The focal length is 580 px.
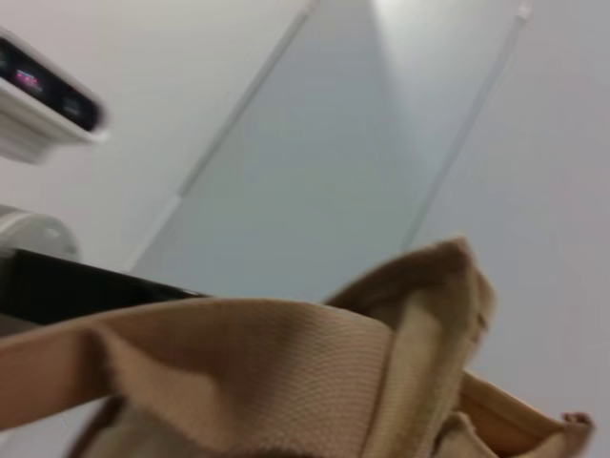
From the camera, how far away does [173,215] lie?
0.89 m

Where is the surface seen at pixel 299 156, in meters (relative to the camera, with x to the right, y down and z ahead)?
(-0.017, -0.108, 0.844)

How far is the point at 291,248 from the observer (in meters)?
0.75

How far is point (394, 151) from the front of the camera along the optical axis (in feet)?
2.54

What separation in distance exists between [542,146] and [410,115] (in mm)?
190

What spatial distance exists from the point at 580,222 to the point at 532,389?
0.614ft

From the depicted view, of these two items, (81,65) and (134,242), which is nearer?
(81,65)

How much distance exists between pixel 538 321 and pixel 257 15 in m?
0.66

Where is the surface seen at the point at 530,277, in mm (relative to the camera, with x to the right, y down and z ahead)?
(221, 47, 587)

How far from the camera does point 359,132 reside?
0.82 m

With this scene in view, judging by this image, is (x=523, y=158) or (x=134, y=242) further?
(x=134, y=242)

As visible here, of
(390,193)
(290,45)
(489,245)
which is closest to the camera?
(489,245)

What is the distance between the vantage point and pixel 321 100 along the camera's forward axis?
899mm

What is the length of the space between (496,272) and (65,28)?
590 millimetres

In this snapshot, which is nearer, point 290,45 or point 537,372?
point 537,372

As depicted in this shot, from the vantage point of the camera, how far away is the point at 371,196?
2.438 ft

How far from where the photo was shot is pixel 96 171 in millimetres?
805

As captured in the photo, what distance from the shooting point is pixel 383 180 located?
75.0cm

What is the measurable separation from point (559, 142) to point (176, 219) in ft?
1.77

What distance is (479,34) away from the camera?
2.758ft

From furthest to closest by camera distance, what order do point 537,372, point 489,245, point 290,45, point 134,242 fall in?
point 290,45
point 134,242
point 489,245
point 537,372

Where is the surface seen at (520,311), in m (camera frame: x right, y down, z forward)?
(0.205, 0.079, 0.569)

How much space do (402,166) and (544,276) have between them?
0.795ft
